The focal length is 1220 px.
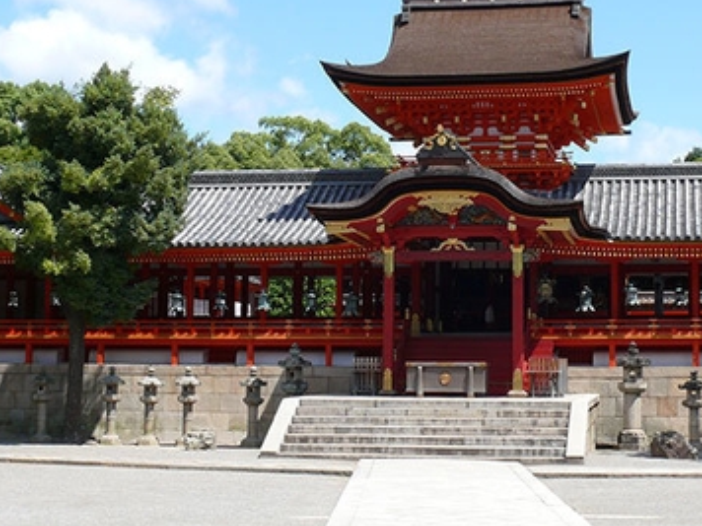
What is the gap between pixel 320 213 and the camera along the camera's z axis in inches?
1114

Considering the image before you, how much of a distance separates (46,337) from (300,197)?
26.1 feet

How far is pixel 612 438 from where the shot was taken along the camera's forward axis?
92.2 ft

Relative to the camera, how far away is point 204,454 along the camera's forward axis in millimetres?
25569

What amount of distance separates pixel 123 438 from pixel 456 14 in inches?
671

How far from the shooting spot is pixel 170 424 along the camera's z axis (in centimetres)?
3066

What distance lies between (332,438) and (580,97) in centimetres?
1358

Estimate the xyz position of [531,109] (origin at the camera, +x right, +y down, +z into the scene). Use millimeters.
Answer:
(5047, -4307, 33747)

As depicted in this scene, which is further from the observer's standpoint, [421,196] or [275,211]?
[275,211]

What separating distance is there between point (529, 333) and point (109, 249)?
1035 centimetres

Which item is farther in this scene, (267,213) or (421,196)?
(267,213)

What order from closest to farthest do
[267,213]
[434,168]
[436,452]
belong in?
[436,452] < [434,168] < [267,213]

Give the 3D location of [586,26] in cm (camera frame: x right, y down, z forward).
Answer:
(731, -735, 3711)

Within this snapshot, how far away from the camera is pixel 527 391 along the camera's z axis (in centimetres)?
2766

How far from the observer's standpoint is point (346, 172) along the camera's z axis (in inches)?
1451

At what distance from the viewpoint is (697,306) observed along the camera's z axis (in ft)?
98.0

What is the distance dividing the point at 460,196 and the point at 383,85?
7013mm

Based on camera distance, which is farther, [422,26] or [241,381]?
[422,26]

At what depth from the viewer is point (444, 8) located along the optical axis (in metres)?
39.0

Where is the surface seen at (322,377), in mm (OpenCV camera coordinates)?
(-669, 2757, 29956)

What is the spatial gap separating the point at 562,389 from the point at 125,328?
12008mm

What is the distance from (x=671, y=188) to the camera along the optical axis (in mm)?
33357

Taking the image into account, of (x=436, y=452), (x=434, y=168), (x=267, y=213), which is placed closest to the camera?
(x=436, y=452)
